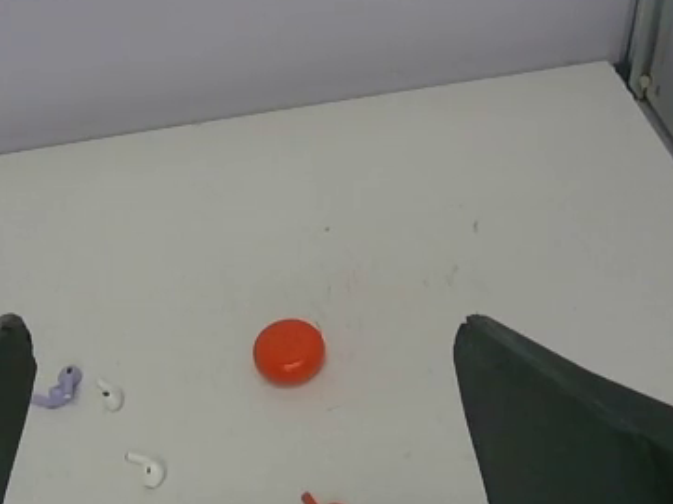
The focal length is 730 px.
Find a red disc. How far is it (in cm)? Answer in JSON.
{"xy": [289, 350], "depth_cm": 48.6}
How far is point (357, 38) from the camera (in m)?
0.691
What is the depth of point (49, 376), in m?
0.535
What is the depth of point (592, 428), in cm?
9.2
